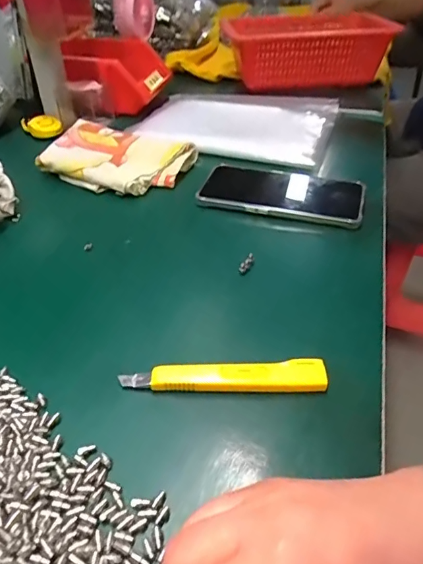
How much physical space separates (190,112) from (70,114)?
17.0 centimetres

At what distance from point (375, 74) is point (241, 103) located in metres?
0.30

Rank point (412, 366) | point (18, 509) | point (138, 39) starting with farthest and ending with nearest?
point (412, 366)
point (138, 39)
point (18, 509)

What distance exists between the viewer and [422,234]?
3.140 ft

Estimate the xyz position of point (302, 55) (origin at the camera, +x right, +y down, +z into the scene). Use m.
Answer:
(0.145, -0.359, 0.700)

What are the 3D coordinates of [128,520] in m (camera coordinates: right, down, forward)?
(-0.043, 0.124, 0.229)

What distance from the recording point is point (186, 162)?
52.2cm

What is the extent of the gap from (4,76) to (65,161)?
0.620 ft

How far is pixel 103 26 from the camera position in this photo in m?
0.87

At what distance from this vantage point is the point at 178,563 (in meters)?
0.18

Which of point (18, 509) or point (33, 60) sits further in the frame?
point (33, 60)

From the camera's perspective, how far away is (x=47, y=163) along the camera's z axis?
50.8cm

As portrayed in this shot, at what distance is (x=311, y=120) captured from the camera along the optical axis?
0.59 m

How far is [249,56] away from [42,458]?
2.150 ft

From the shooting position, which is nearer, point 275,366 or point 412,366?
point 275,366

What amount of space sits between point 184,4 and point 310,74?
31.5cm

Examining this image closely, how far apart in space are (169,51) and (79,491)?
872mm

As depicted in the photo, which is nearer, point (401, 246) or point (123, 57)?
point (123, 57)

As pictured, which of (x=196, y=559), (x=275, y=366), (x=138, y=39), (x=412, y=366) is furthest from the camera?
(x=412, y=366)

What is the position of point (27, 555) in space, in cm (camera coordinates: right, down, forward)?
(-9.0, 13.4, 21.6)

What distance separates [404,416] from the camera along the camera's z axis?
131.0 cm

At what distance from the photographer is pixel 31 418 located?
0.902ft

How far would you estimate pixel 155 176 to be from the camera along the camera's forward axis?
496 mm
